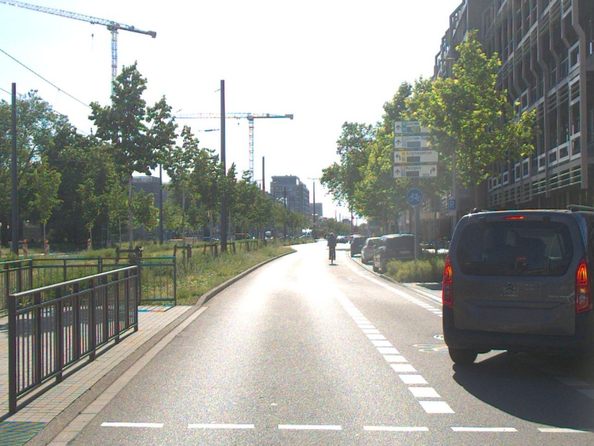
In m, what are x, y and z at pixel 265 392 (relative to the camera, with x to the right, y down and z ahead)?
(-0.30, 1.56, 7.80)

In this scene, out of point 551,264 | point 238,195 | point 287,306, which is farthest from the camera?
point 238,195

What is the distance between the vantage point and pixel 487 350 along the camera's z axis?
9.50 metres

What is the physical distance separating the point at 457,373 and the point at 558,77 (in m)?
36.0

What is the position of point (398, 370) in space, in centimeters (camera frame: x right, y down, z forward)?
(114, 158, 910)

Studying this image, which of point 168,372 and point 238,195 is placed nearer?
point 168,372

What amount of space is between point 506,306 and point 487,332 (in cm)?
33

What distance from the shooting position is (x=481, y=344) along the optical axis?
29.1ft

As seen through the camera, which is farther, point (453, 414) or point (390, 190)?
point (390, 190)

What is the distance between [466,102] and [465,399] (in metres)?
23.6

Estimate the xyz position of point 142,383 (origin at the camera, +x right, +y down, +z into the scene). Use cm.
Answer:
(-155, 154, 811)

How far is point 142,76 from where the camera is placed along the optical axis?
19971 mm

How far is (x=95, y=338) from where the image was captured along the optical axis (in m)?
9.54

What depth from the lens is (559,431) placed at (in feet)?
20.8

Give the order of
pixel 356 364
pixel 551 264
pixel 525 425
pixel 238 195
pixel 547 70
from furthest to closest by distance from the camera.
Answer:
pixel 238 195, pixel 547 70, pixel 356 364, pixel 551 264, pixel 525 425

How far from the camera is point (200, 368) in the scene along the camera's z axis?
9.03 meters

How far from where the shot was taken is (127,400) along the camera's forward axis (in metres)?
7.33

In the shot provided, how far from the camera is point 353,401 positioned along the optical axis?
7.43 m

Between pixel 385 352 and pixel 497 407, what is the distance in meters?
3.11

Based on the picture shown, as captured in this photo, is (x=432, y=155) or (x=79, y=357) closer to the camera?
(x=79, y=357)

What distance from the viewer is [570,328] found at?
8474 millimetres

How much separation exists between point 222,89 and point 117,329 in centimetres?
3590

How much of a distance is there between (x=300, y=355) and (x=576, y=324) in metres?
3.36
